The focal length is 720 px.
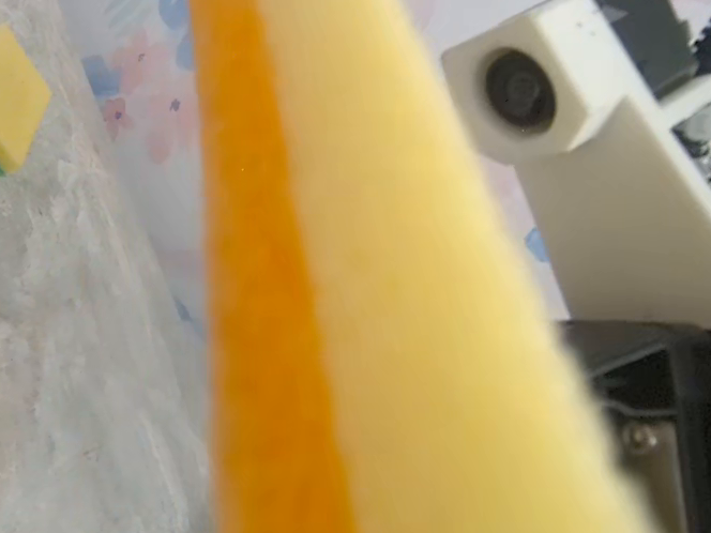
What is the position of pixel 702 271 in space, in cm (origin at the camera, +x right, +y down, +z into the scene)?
(7.4, -0.1, 19.5)

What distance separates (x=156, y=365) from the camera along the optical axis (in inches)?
24.36

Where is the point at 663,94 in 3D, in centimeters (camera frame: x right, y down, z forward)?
(6.9, -4.0, 19.7)

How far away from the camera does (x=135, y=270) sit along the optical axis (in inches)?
25.31

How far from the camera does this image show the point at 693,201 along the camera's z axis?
189 mm

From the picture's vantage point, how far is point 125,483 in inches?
19.71

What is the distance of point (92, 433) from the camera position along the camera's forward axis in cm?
48.1

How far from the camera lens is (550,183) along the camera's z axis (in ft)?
0.667

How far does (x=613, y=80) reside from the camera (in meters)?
0.182

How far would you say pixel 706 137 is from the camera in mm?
211

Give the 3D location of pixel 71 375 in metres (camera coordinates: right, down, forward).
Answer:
(-0.195, 0.073, 0.478)

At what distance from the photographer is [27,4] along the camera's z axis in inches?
23.81
